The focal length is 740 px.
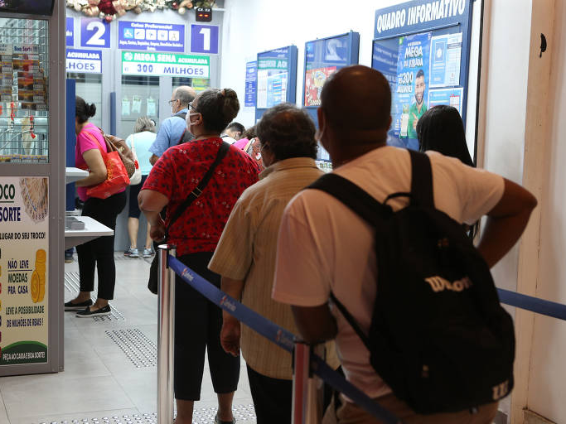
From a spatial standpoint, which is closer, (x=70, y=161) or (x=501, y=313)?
(x=501, y=313)

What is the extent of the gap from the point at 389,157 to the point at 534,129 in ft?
7.54

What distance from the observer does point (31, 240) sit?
168 inches

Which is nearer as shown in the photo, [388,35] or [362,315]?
[362,315]

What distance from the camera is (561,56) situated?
11.7 feet

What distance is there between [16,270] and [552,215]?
9.61 feet

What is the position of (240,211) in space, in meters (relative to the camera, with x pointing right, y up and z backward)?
(-0.14, 0.00, -2.46)

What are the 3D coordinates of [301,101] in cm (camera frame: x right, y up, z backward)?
(18, 108, -729)

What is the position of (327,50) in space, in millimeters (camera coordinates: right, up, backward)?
(400, 1443, -6668)

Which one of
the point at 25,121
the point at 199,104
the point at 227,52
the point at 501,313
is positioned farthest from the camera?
the point at 227,52

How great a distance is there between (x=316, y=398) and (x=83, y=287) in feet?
15.0

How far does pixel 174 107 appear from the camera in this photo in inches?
279

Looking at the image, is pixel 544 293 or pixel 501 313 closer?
pixel 501 313

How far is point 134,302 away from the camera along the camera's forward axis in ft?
21.5

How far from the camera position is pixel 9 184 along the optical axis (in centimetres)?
420

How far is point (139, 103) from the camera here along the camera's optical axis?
10062mm

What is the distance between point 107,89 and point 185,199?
7.15 metres

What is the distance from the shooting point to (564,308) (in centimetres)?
231

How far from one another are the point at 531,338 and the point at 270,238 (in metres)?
1.93

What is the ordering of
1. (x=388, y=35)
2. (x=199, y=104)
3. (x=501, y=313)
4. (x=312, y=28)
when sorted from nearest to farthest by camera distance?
(x=501, y=313) < (x=199, y=104) < (x=388, y=35) < (x=312, y=28)

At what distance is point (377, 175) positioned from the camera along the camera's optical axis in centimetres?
156

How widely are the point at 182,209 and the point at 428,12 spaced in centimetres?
251

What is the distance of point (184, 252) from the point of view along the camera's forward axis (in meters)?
3.29
